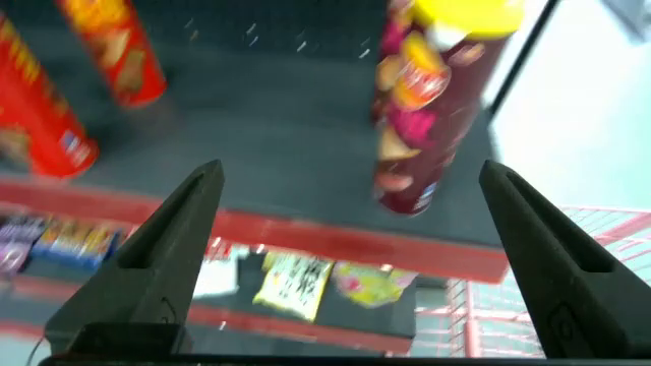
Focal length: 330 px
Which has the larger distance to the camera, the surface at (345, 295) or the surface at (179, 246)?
the surface at (345, 295)

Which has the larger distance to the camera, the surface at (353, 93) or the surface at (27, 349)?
the surface at (27, 349)

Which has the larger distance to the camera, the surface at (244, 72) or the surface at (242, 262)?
the surface at (242, 262)

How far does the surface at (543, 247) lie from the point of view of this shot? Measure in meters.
0.09 meters

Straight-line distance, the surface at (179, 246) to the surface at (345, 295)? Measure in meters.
0.66 meters

